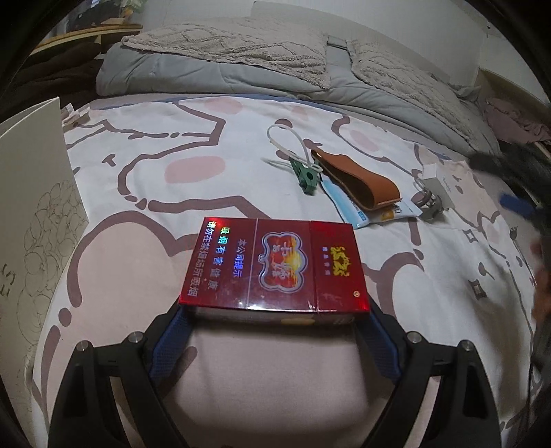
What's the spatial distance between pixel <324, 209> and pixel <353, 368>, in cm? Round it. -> Straight line: 12 centimetres.
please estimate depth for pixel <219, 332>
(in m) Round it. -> I'd say 0.09 metres.
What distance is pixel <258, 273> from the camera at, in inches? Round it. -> Close to 4 inches.
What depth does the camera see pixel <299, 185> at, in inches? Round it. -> About 7 inches.
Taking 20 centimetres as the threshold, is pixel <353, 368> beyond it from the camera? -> nope
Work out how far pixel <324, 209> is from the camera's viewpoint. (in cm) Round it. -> About 17 centimetres.
